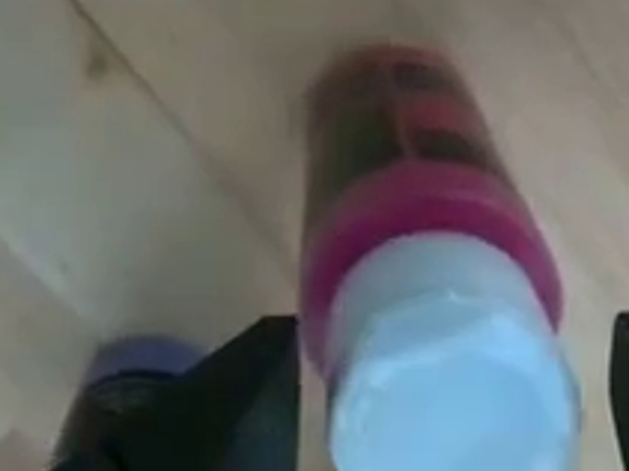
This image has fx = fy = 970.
[request] How far is the surface at (84, 204) from where the picture was taken?
[a] 197 mm
[b] 355 mm
[reply] a
[request] How much distance separates the camera from the surface at (78, 147)?
[a] 193 mm
[b] 94 mm
[reply] a
[request] Is the surface at (263, 257) nearer than 400 mm to the camera or not?
[a] Yes
[b] No
[reply] a
